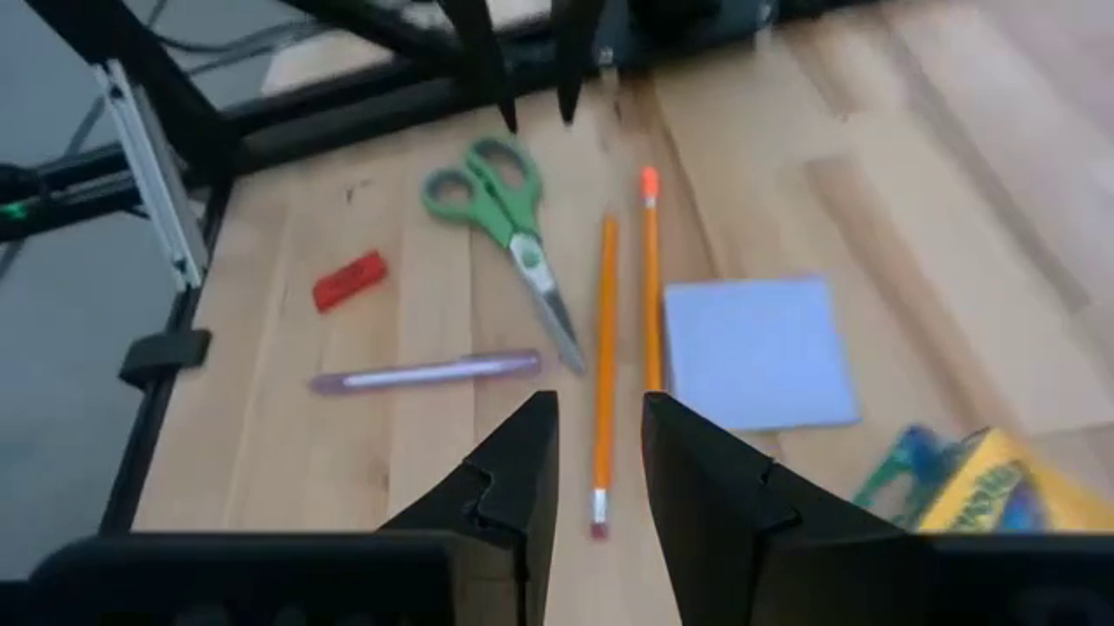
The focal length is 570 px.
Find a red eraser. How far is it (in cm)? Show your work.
Location: (366, 270)
Endpoints: (316, 298), (382, 261)
Apparent size = sqrt((382 - 316)^2 + (298 - 261)^2) = 76 px
True size ≈ 4.8 cm
Depth = focal length * true size / apparent size = 570 * 4.8 / 76 = 36.0 cm
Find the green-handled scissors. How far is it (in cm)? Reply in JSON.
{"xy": [496, 209], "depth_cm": 35.8}
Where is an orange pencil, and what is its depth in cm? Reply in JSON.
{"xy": [610, 268], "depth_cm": 31.8}
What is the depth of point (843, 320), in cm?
27.2
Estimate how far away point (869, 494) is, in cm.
22.9
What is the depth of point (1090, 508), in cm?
18.8
